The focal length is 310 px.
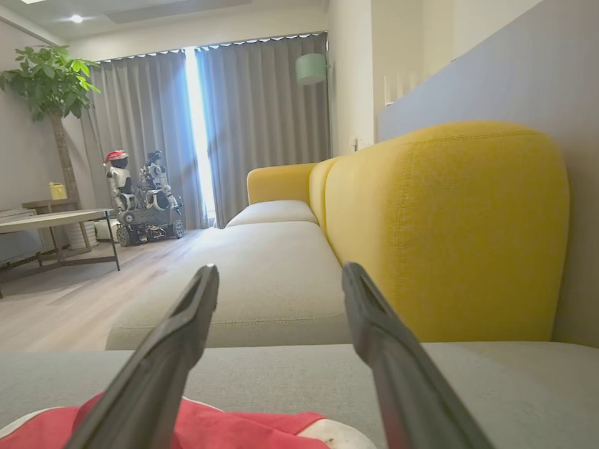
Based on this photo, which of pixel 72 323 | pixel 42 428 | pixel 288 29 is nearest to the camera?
pixel 42 428

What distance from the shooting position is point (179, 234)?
132.11 inches

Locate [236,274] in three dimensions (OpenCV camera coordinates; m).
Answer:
(-0.165, 0.129, 0.782)

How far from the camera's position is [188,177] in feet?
12.237

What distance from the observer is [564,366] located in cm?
37.3

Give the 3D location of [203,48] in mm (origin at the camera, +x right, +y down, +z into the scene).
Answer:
(-1093, -1996, 3560)

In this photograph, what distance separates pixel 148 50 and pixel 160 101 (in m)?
0.548

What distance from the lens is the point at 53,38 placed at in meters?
3.293

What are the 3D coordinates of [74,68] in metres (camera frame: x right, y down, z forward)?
(-2.228, -1.558, 2.954)

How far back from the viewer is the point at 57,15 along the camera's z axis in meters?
3.025

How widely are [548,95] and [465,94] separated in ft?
1.018

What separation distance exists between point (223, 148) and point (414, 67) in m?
2.497

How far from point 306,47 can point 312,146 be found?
106.8 cm

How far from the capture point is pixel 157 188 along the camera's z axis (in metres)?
3.343

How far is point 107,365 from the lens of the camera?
0.397 m

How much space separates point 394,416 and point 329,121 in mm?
3720

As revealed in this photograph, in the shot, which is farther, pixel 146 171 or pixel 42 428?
pixel 146 171

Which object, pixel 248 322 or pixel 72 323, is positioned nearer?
pixel 248 322

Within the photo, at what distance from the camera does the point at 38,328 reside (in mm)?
1304

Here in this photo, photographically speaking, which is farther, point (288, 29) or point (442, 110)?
point (288, 29)

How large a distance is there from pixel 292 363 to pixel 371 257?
310mm

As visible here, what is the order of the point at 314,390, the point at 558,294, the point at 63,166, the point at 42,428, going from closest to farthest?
the point at 42,428 → the point at 314,390 → the point at 558,294 → the point at 63,166

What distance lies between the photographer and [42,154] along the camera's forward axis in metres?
2.951
